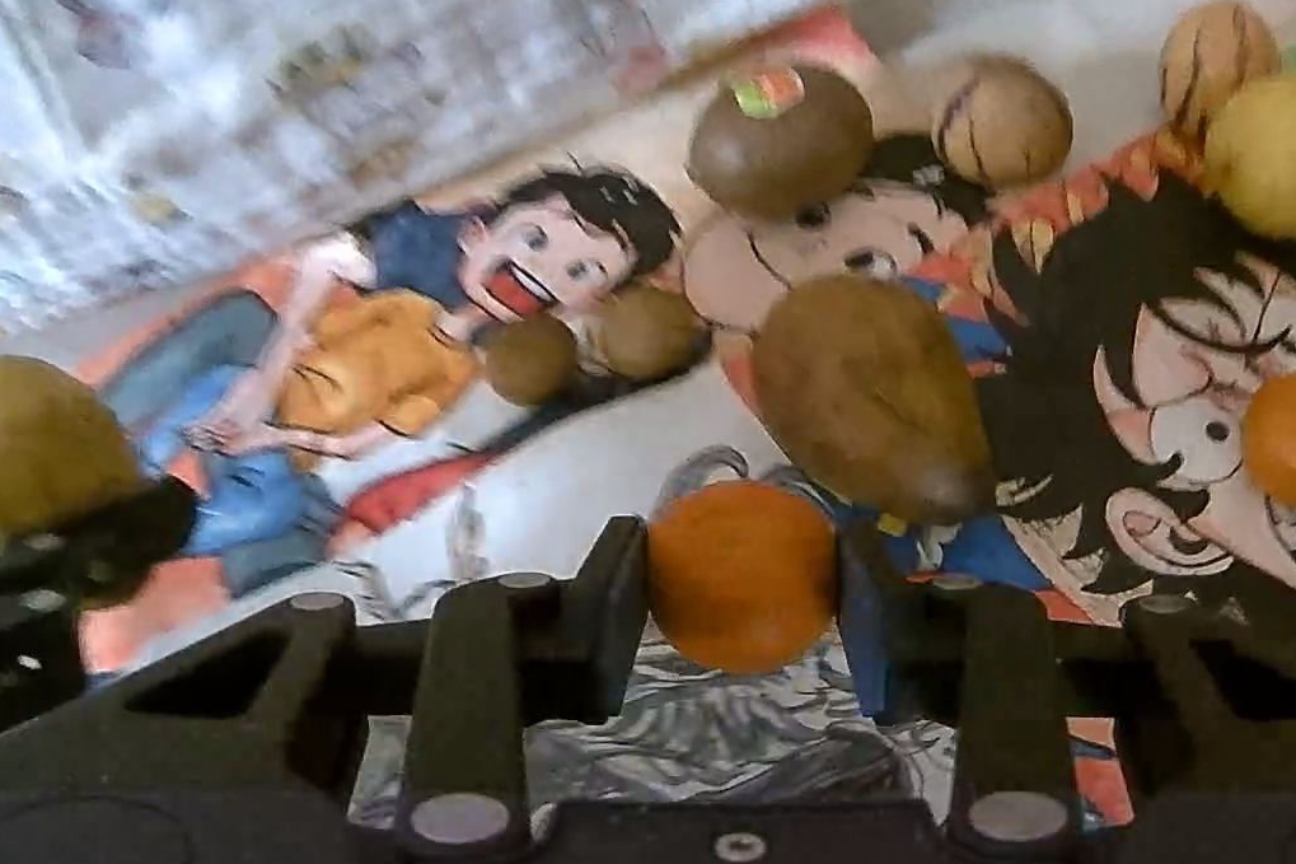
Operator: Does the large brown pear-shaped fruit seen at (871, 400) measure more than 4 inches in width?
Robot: no
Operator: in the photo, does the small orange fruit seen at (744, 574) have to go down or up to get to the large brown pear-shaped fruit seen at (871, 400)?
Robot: up
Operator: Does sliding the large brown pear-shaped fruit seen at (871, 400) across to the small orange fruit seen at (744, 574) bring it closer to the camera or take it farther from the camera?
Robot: closer
